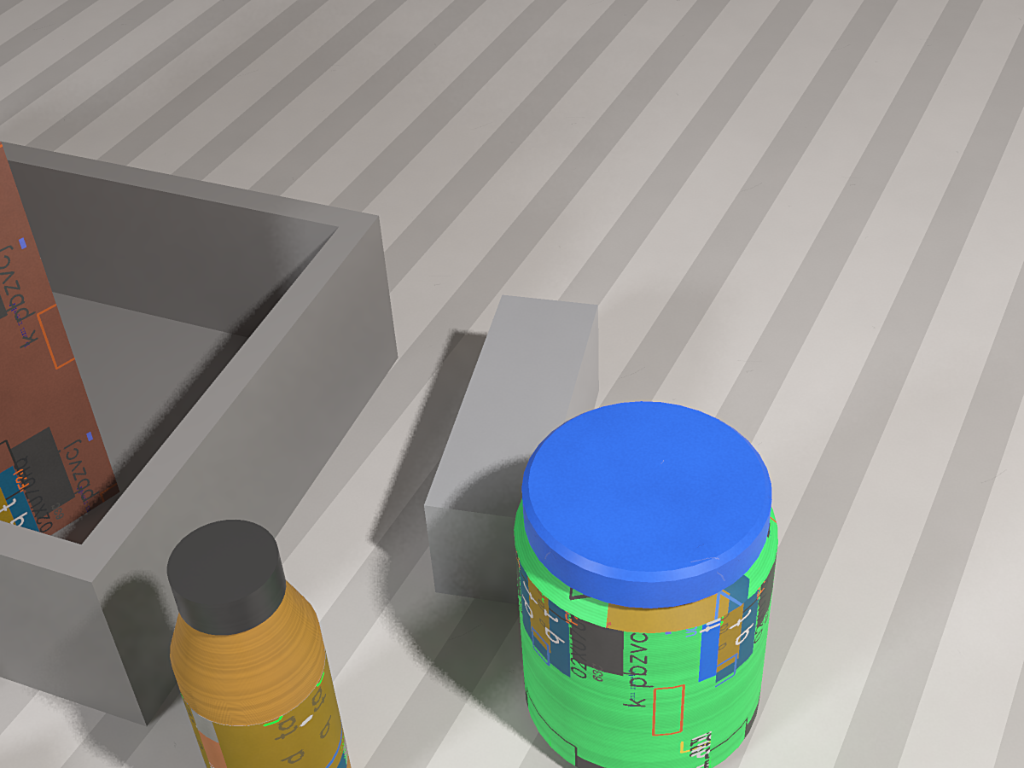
Q: Using depth, how far is the block near (500, 436) from point (837, 453)?
A: 142mm
Q: Using depth, how far is the jar near (644, 586) from the bottle near (250, 654)?
A: 108mm
Q: Using depth, how far is point (93, 83) from point (268, 757)?
A: 514mm
